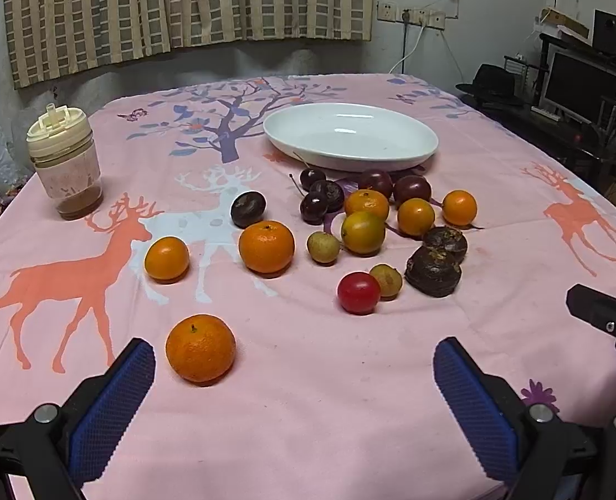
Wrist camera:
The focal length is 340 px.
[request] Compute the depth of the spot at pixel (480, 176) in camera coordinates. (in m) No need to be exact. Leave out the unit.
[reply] 0.43
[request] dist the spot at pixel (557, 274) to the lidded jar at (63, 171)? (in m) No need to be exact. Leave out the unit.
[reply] 0.53
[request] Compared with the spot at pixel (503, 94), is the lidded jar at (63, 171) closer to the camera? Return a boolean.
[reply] True
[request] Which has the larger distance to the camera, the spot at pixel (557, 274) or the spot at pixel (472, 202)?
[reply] spot at pixel (472, 202)
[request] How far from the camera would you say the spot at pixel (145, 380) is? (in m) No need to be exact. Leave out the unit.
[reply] 0.10
